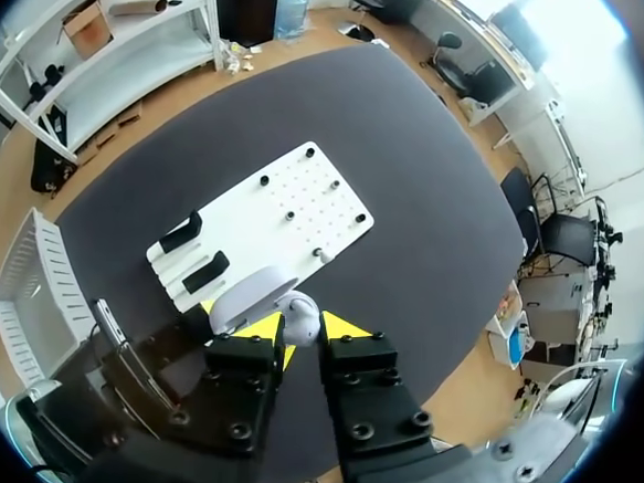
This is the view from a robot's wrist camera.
Along the viewing direction, how far away is the case lid at column 245, row 294 in millimeters?
=> Its depth is about 97 mm.
For this image, determine the depth of point column 392, row 159. I need it in millimeters.
=> It's roughly 373 mm from the lens.
How far away does the small white earbud at column 298, row 313 sit from the point where this was shot in millimeters?
=> Its depth is about 112 mm.
Give me the depth of point column 291, row 90. I need it in millimeters.
=> Around 346 mm.
What is the distance between the camera and point column 354, row 192 in millimeters?
=> I'd estimate 345 mm.
What's the depth of point column 473, row 364 in this frame in millimeters?
=> Depth: 1161 mm.
Say the depth of point column 203, row 241. I need it in millimeters.
=> Depth: 279 mm.
